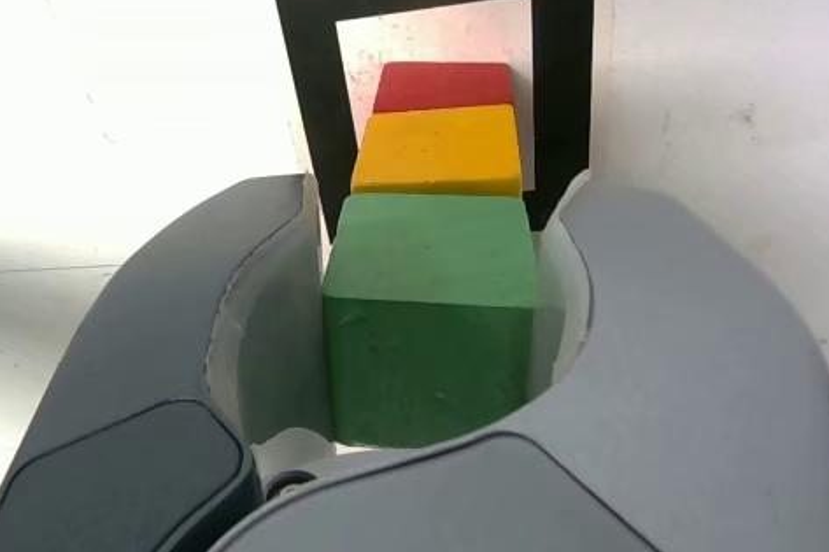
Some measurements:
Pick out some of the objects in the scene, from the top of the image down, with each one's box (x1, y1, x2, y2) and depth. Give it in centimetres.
1. red block: [373, 61, 514, 114], 21.1 cm
2. yellow block: [352, 105, 522, 196], 16.8 cm

